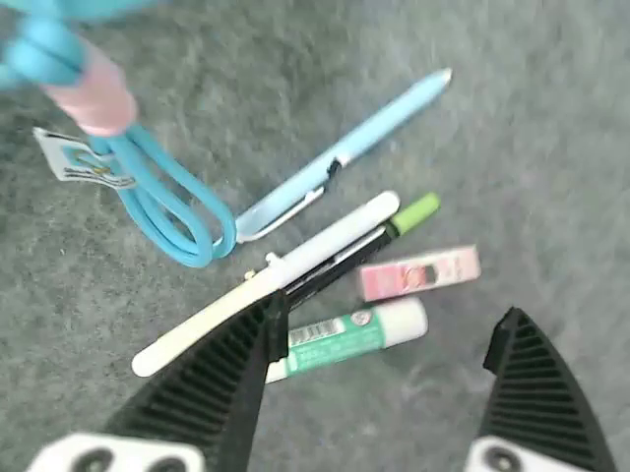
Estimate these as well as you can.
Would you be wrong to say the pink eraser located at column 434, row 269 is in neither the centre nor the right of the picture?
yes
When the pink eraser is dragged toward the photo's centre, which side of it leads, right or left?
left
